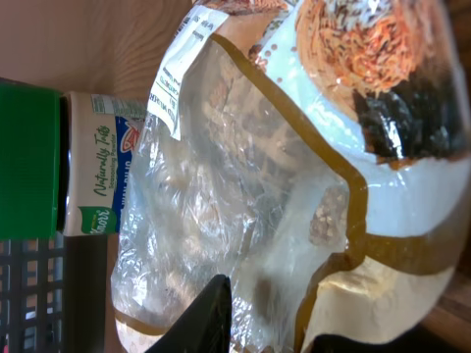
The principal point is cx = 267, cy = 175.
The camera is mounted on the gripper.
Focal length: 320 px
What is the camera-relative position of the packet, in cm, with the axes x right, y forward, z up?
(1.0, 9.6, -0.5)

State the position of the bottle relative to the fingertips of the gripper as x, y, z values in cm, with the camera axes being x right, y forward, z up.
(-9.2, 4.6, 5.1)

